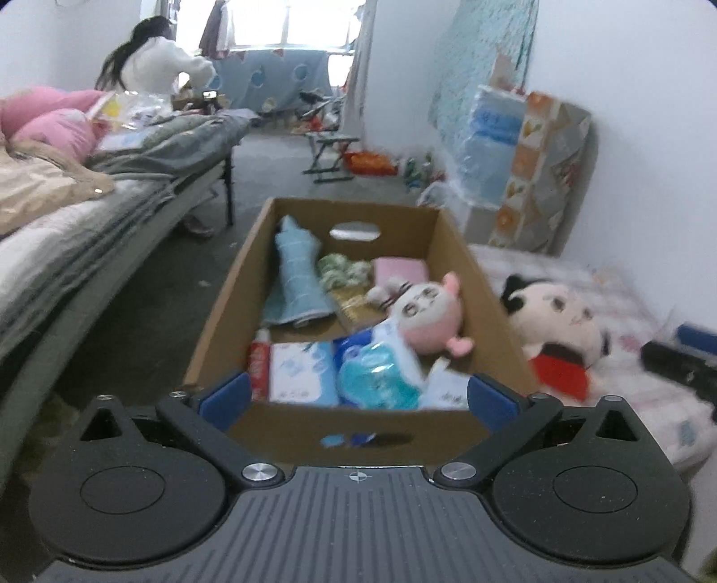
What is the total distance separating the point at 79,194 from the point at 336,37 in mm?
3643

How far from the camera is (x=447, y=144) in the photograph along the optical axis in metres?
1.953

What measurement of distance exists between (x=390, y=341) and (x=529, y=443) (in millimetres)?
270

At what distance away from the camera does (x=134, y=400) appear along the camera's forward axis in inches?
27.24

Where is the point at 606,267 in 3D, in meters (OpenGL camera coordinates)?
(0.634, 0.075, -0.698)

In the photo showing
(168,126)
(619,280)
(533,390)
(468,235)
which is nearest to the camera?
(533,390)

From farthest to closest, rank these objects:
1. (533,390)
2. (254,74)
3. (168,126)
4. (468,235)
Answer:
(254,74) → (468,235) → (168,126) → (533,390)

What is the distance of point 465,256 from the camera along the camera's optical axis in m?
0.409

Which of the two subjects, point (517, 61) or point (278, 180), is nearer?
point (517, 61)

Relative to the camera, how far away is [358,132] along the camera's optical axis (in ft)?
7.778

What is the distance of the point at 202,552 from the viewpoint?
0.120 feet

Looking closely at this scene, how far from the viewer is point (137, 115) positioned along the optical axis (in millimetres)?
697

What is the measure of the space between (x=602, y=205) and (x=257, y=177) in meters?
1.960

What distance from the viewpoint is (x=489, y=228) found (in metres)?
1.084

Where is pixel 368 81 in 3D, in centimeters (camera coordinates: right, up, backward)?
(6.1, 158.4, -213.1)

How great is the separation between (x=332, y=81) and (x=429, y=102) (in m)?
1.536

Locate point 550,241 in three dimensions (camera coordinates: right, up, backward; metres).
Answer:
(0.565, 0.161, -0.881)

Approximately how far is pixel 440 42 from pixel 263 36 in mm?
2148

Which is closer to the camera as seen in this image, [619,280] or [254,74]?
[619,280]

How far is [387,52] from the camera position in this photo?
1.986 m

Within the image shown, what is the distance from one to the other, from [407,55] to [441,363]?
8.131ft

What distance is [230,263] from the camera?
122.9cm

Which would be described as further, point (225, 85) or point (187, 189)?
point (225, 85)
